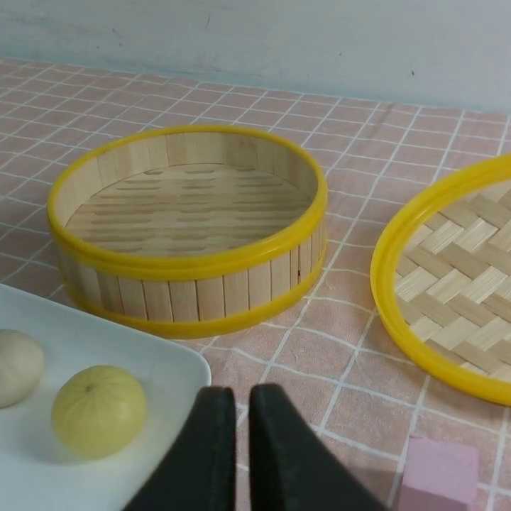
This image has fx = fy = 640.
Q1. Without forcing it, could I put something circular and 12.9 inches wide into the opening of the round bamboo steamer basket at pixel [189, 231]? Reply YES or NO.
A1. NO

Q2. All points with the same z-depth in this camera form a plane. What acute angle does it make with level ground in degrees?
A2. 55

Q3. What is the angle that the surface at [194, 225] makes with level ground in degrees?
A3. 4

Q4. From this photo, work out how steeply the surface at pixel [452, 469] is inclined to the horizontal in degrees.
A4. 1

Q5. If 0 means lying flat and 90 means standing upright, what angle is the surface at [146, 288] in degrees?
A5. 89

